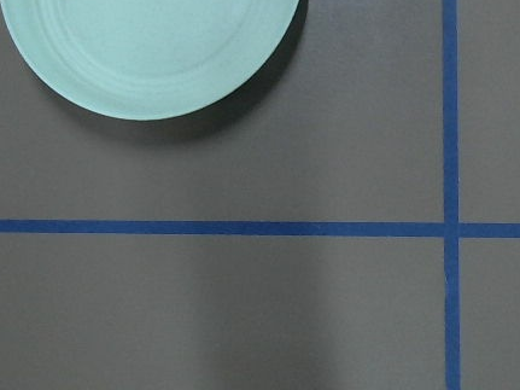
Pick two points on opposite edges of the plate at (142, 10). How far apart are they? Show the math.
Physical span ≈ 21.5 cm
Opposite edges: (4, 13), (293, 13)
Apparent span = 293 - 4 = 289 px
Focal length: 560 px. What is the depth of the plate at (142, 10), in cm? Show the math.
Distance from the camera = focal length · physical span / apparent span = 560 · 21.5 / 289 = 41.7 cm
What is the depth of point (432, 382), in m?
0.390
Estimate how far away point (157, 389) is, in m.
0.416
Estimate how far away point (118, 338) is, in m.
0.421
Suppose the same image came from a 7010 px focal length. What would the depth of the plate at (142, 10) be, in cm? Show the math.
Distance from the camera = focal length · physical span / apparent span = 7010 · 21.5 / 289 = 521.5 cm
